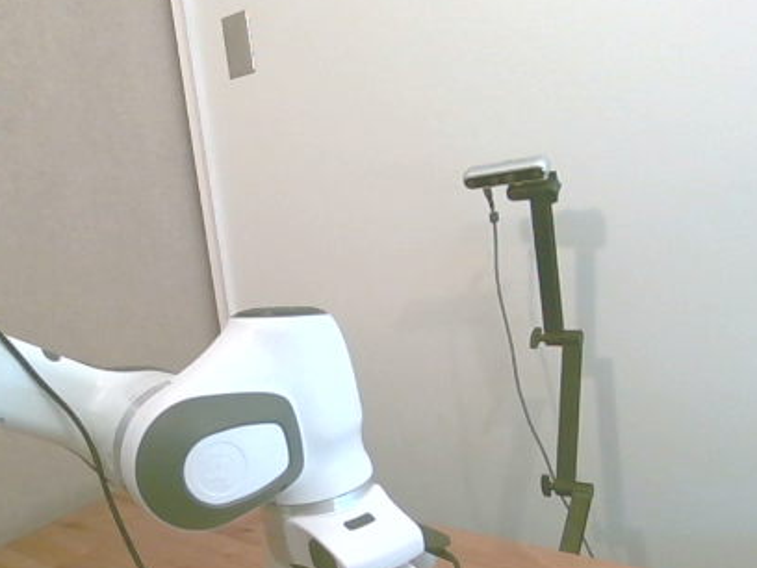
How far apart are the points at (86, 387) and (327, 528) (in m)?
0.200
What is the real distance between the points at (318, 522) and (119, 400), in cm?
16.2
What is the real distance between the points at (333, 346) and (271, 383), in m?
0.051
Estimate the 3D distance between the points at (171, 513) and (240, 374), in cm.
9.7
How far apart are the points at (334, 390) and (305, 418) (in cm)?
2.8
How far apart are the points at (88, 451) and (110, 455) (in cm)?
4.7
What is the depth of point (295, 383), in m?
0.474
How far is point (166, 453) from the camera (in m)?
0.433
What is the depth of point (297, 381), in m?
0.475
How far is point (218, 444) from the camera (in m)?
0.439
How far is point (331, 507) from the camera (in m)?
0.495
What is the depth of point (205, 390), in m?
0.454
